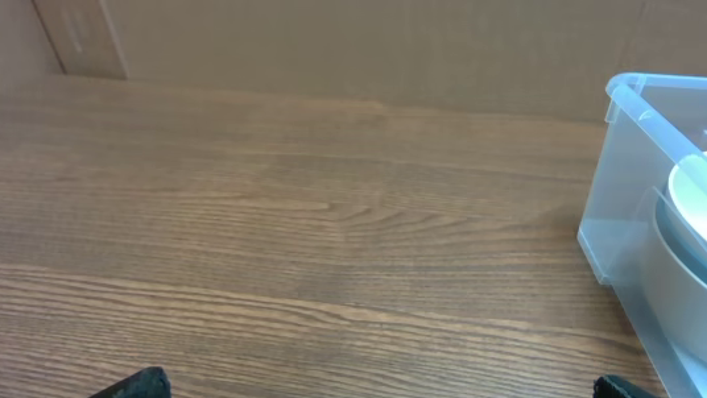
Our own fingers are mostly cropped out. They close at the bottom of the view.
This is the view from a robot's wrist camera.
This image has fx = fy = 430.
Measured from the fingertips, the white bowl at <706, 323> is 24.3 centimeters away.
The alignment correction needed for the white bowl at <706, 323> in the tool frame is 18.8 centimeters right and 8.1 centimeters down.
